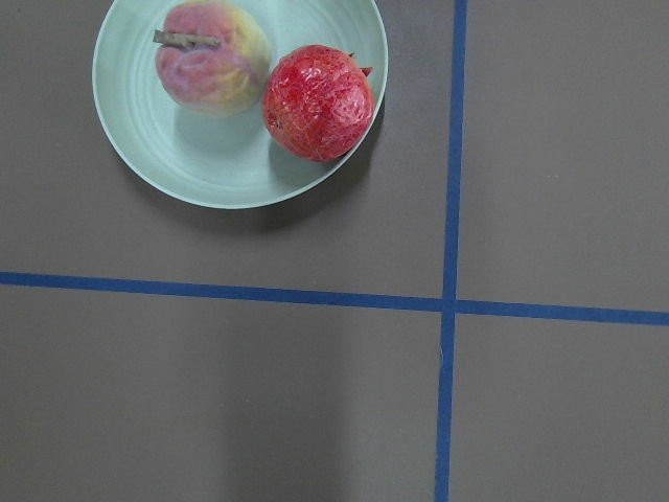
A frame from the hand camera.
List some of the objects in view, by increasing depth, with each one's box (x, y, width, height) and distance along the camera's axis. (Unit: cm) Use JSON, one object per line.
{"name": "red pomegranate", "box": [262, 45, 112, 117], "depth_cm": 31.4}
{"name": "light green plate", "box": [92, 0, 296, 209], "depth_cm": 38.9}

